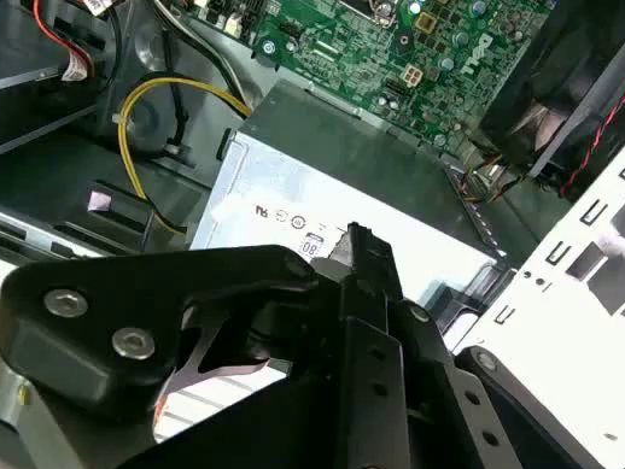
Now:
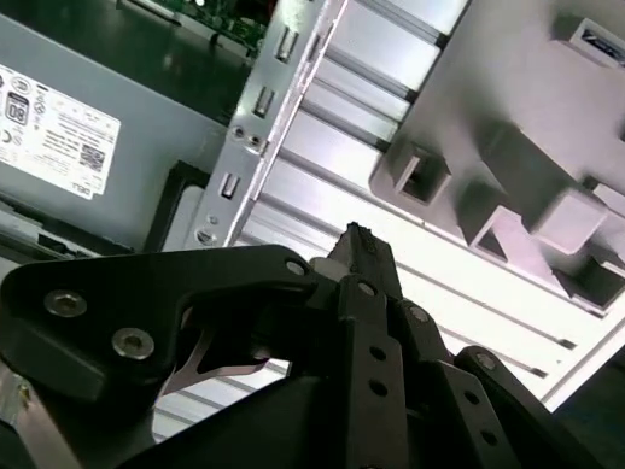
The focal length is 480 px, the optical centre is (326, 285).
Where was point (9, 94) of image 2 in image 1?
[307, 234]
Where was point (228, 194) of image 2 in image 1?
[500, 321]
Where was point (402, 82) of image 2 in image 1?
hidden
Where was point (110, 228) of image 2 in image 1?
hidden
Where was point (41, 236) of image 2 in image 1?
hidden
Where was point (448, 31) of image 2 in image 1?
hidden
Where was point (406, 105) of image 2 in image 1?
hidden
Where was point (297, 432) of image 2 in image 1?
on the gripper
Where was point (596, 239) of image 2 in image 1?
out of view
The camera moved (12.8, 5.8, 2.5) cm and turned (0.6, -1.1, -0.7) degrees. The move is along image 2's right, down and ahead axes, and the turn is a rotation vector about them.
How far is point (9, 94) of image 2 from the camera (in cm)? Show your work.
In image 1: (307, 234)
Lens distortion: small
Without the rotation = (307, 234) rotated by (-0.6, 1.1, 0.7) degrees = (317, 239)
Disparity in x = 317 - 9 = 308 px
Pixels from centre = 317 - 326 = -9 px
Depth = (focal length * move right - pixels from centre * move ahead) / disparity = (480 * 12.8 - (-9) * 2.5) / 308 = (6144 - (-22.5)) / 308 = 6166.5 / 308 = 20.0 cm
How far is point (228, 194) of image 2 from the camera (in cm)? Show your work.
In image 1: (500, 321)
Lens distortion: small
Without the rotation = (500, 321) rotated by (-0.6, 1.1, 0.7) degrees = (510, 329)
Disparity in x = 510 - 228 = 282 px
Pixels from centre = 510 - 326 = 184 px
Depth = (focal length * move right - pixels from centre * move ahead) / disparity = (480 * 12.8 - 184 * 2.5) / 282 = (6144 - 460) / 282 = 5684 / 282 = 20.2 cm
